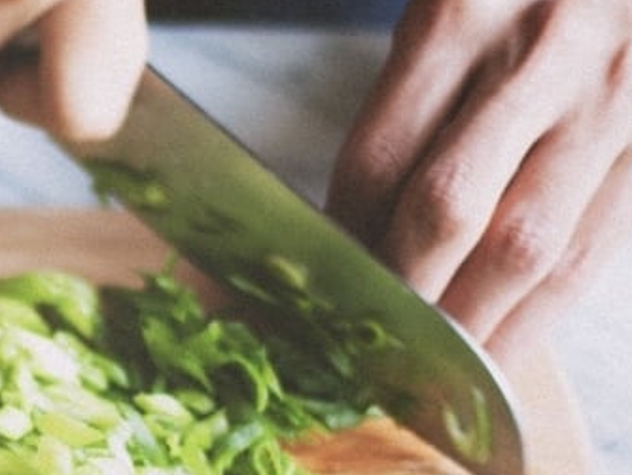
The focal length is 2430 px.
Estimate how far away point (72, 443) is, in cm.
65.7
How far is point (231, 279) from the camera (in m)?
0.715
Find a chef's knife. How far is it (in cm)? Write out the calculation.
Pixel: (328, 260)
Edge pixels: (125, 122), (525, 466)
Size in the image = sqrt((525 - 125)**2 + (466 - 122)**2) = 528 px
Actual size ~ 14.7 cm
Depth = focal length * actual size / size in the image = 2430 * 14.7 / 528 = 67.7 cm
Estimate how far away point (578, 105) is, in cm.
67.6
